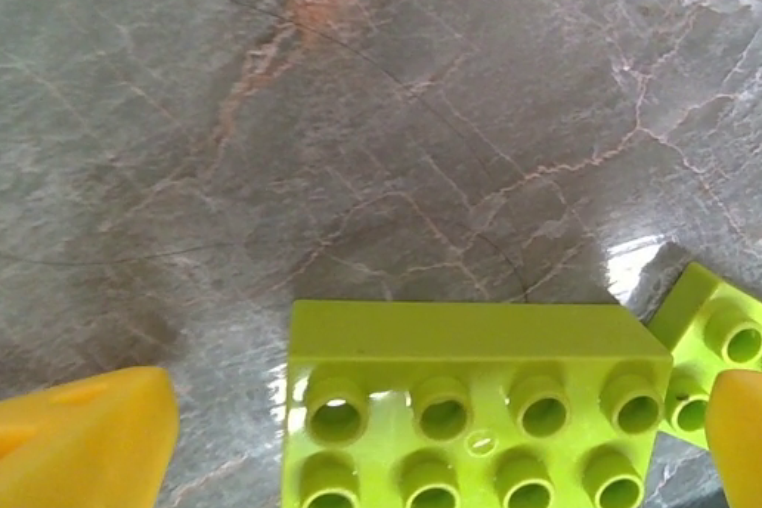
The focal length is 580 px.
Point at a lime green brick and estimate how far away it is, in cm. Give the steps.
Position in the image: (434, 414)
Endpoints: (287, 416), (658, 421)
Size in pixels = sqrt((658 - 287)^2 + (421 - 416)^2) = 371 px
True size ≈ 6.0 cm
Depth = focal length * true size / size in pixels = 580 * 6.0 / 371 = 9.4 cm
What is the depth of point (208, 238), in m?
0.097
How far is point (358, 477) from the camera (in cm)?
9.2
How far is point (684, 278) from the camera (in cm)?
11.4
